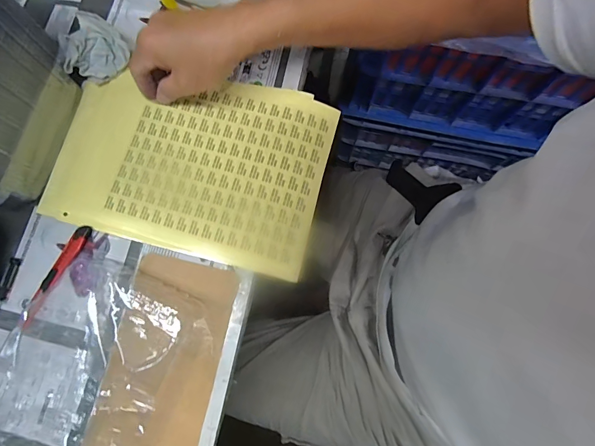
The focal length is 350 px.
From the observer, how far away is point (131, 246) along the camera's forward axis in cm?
38.1

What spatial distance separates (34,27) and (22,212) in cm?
20.5

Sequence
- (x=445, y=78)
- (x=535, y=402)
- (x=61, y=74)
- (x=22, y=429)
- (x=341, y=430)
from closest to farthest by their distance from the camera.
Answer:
(x=535, y=402)
(x=22, y=429)
(x=61, y=74)
(x=341, y=430)
(x=445, y=78)

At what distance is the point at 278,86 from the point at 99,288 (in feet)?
1.014

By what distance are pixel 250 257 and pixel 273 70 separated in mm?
232

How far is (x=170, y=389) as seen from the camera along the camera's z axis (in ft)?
1.136

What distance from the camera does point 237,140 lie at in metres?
0.403

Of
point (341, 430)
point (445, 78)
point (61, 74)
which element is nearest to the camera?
point (61, 74)

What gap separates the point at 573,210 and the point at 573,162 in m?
0.030

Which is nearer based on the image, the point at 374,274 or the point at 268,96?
the point at 268,96

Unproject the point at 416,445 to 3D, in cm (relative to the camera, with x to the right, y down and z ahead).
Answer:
(14.4, 27.5, 46.4)

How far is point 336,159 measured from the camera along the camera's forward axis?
1074mm

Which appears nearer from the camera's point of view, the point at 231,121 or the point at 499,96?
the point at 231,121

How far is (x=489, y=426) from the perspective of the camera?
0.254 metres

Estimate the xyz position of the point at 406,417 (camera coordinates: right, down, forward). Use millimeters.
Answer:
(135, 244, 469)

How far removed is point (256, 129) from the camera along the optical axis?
407mm

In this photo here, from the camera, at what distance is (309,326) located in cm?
57.9

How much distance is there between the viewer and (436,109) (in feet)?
2.441

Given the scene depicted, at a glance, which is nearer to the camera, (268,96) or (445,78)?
(268,96)

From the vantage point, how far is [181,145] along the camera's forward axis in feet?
1.322

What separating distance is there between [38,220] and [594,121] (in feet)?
1.645

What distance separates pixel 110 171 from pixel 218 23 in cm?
20.8

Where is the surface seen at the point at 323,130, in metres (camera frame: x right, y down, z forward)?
(0.029, -0.109, 0.417)
